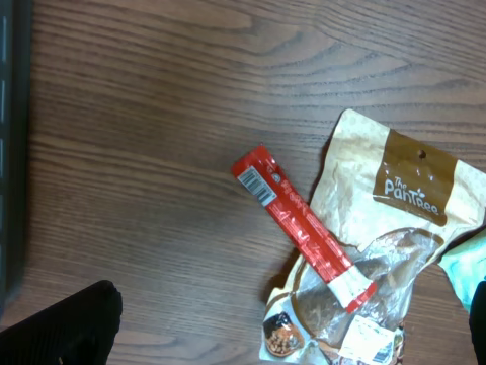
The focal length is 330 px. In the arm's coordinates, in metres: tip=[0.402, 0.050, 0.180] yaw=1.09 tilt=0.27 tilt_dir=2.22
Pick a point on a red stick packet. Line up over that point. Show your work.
Red stick packet: pixel (256, 171)
Going straight down, the gripper lands at: (265, 179)
Offset right in the image ≈ -0.006 m
Offset up in the image ≈ 0.006 m
Image right, in the arm's axes = (cos(yaw), sin(yaw)) = (cos(1.09), sin(1.09)) = (0.462, 0.887)
Image up, in the arm's axes = (-sin(yaw), cos(yaw)) = (-0.887, 0.462)
Move = offset right × image right + offset up × image up = -0.006 × (0.462, 0.887) + 0.006 × (-0.887, 0.462) = (-0.008, -0.003) m
Goal = tip + move = (0.402, 0.050) + (-0.008, -0.003) = (0.394, 0.047) m
Distance to move = √((-0.008)² + (-0.003)²) = 0.009 m
Lined up before the move (within 0.02 m)? 0.009 < 0.02, so yes
